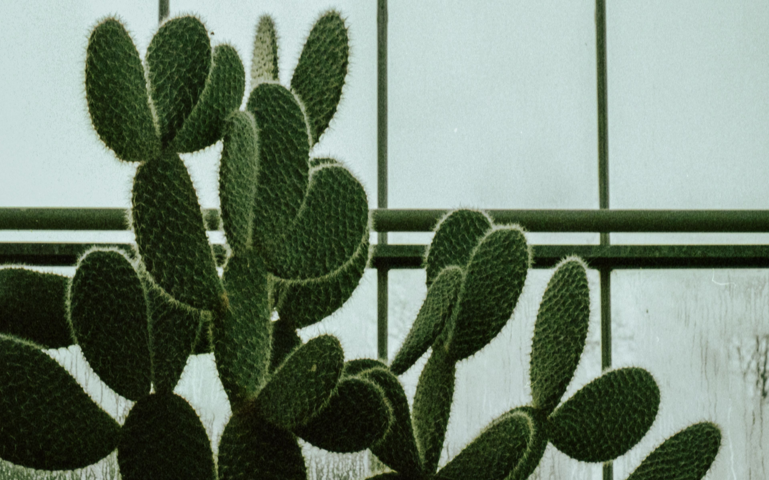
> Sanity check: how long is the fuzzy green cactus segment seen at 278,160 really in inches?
8.3
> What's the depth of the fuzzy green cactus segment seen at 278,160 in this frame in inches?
47.0
